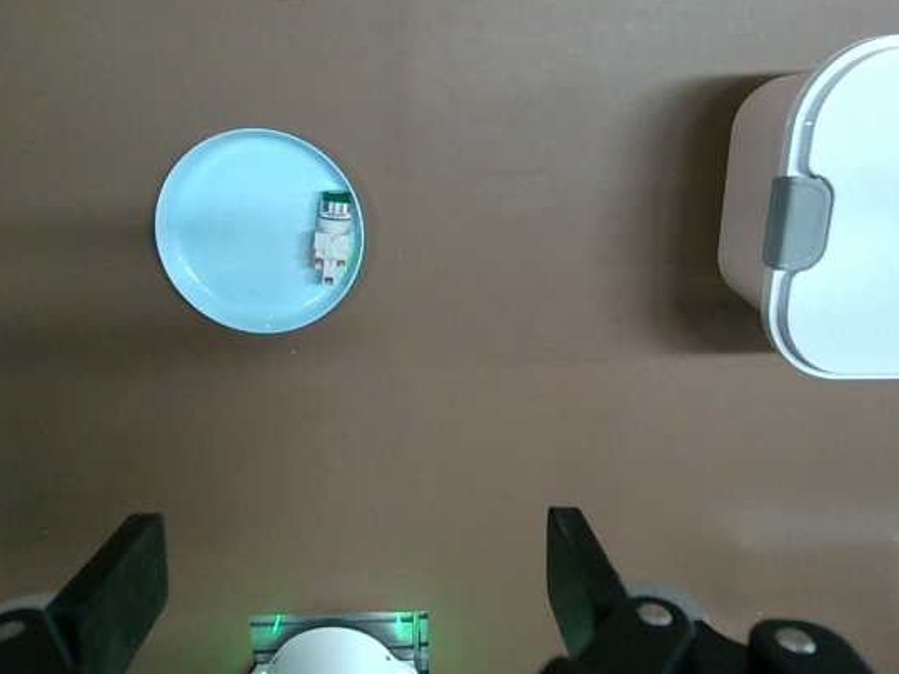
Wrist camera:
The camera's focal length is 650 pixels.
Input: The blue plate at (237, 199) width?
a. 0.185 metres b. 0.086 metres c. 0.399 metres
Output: a
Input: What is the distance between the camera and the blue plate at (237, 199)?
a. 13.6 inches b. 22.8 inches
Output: b
